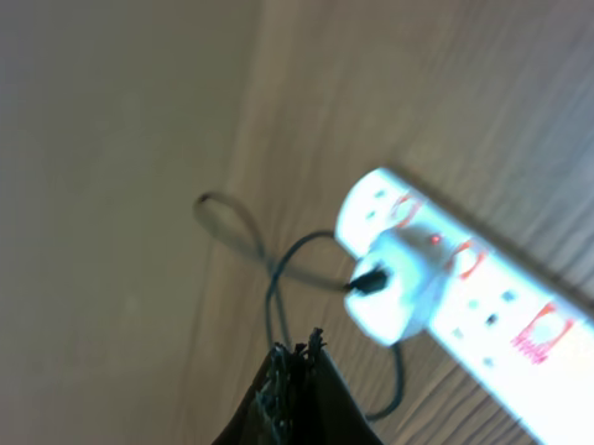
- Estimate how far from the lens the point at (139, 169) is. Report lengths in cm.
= 49.6
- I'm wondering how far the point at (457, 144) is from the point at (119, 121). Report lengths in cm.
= 36.4
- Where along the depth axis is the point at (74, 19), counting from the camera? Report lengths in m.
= 0.377
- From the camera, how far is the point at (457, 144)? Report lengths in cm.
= 26.0
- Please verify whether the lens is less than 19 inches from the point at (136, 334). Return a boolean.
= false
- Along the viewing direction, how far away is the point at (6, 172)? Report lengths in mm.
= 427
